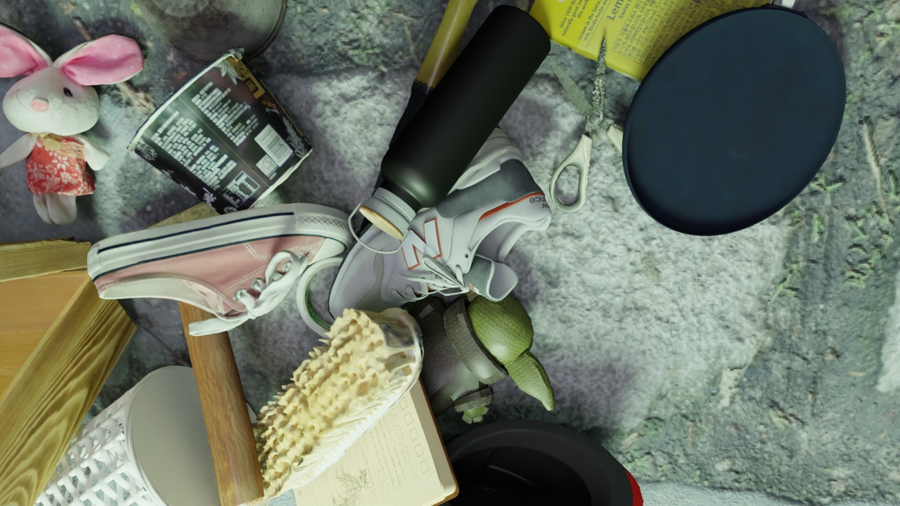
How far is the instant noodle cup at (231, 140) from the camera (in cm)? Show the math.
Edge pixels: (128, 150), (243, 56)
Actual size parallel to the image plane ≈ 13.6 cm
Size in the image = √((243 - 128)² + (150 - 56)²) = 149 px
Focal length ≈ 650 px
Distance from the camera = focal length × actual size / size in the image = 650 × 13.6 / 149 = 59.3 cm
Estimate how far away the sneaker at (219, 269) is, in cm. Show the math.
Edge pixels: (98, 293), (352, 242)
Actual size parallel to the image plane ≈ 23.0 cm
Size in the image = √((352 - 98)² + (293 - 242)²) = 259 px
Distance from the camera = focal length × actual size / size in the image = 650 × 23.0 / 259 = 57.7 cm
